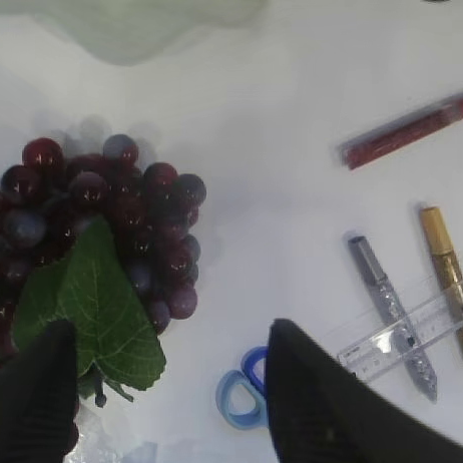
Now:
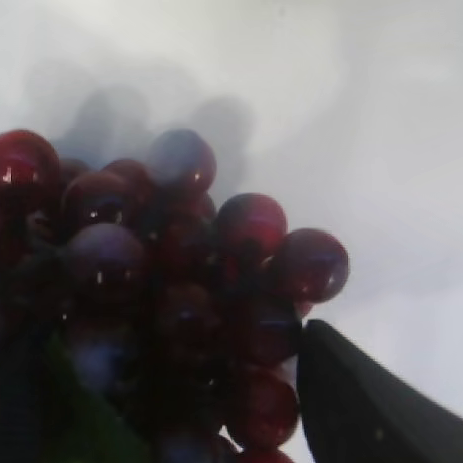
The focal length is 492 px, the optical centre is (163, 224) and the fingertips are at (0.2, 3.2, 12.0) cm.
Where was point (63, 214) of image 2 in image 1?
[65, 177]
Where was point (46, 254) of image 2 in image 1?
[58, 197]
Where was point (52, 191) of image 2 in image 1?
[59, 167]
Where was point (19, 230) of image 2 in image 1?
[45, 185]
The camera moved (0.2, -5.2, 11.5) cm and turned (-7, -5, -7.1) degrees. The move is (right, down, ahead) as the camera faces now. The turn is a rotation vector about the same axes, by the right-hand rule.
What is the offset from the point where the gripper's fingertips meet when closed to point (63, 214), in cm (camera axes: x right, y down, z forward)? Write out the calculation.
Same point in image 1: (65, 177)
Lens distortion: small
Corrected for the turn = (65, 177) rotated by (7, 5, 7.1) degrees = (118, 107)
Parallax in y = 107 - 214 = -107 px
Pixels from centre = 107 - 224 = -117 px
Depth = (focal length * move down - pixels from centre * move ahead) / parallax = (492 * (-5.2) - (-117) * 11.5) / (-107) = (-2558.4 - (-1345.5)) / (-107) = -1212.9 / (-107) = 11.3 cm
Right of the camera = (x - centre x) * depth / focal length = (63 - 163) * 11.3 / 492 = -2.3 cm
Down from the camera = (y - centre y) * depth / focal length = (214 - 224) * 11.3 / 492 = -0.2 cm
Offset = (right, down, depth) - fingertips = (-2.3, -0.2, 11.3) - (0.2, 3.2, 12.0) = (-2.5, -3.4, -0.7) cm
Between the fingers? no
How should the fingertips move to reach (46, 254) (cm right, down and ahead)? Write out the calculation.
Same point in image 1: (58, 197)
Lens distortion: small
Corrected for the turn = (58, 197) rotated by (7, 5, 7.1) degrees = (109, 127)
Parallax in y = 127 - 254 = -127 px
Pixels from centre = 127 - 224 = -97 px
Depth = (focal length * move down - pixels from centre * move ahead) / parallax = (492 * (-5.2) - (-97) * 11.5) / (-127) = (-2558.4 - (-1115.5)) / (-127) = -1442.9 / (-127) = 11.4 cm
Right of the camera = (x - centre x) * depth / focal length = (46 - 163) * 11.4 / 492 = -2.7 cm
Down from the camera = (y - centre y) * depth / focal length = (254 - 224) * 11.4 / 492 = 0.7 cm
Offset = (right, down, depth) - fingertips = (-2.7, 0.7, 11.4) - (0.2, 3.2, 12.0) = (-2.9, -2.5, -0.6) cm
Between the fingers? no
